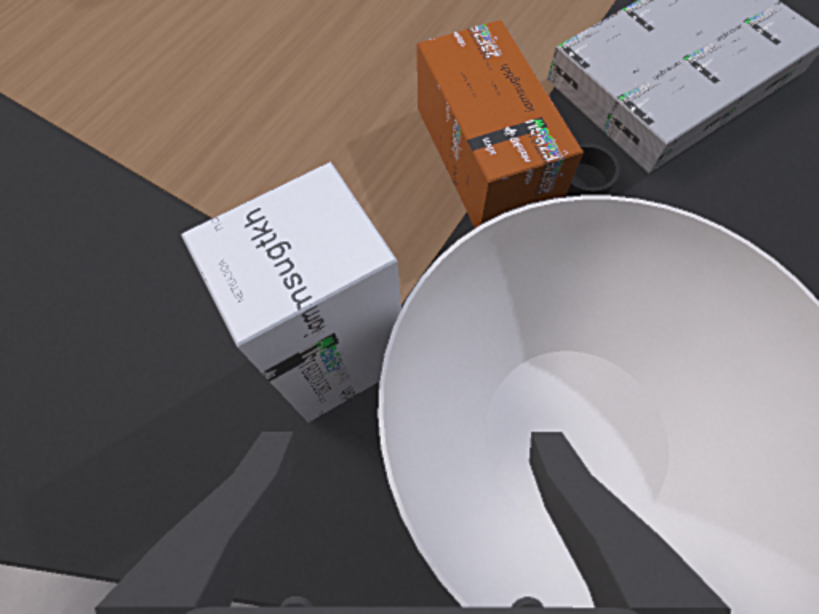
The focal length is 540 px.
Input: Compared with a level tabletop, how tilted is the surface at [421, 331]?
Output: 66 degrees
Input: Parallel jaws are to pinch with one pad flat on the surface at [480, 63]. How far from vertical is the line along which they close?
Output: 0 degrees
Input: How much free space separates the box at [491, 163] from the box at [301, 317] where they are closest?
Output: 71 mm
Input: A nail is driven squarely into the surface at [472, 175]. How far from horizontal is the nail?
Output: 0 degrees
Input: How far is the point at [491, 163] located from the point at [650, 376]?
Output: 125 mm
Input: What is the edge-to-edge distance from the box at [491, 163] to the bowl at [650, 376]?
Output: 33 mm
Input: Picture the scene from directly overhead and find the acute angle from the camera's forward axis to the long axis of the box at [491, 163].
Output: 17 degrees
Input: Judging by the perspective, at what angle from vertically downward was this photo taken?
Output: 24 degrees
